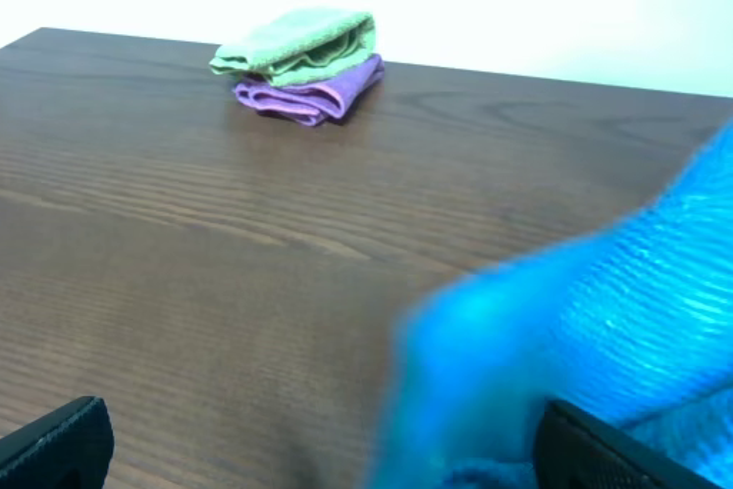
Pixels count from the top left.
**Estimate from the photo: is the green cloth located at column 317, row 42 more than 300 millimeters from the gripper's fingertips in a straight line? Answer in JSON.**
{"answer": true}

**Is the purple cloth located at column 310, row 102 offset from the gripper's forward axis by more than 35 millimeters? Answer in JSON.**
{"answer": false}

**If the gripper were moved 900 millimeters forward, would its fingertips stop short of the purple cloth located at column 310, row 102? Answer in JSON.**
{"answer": false}

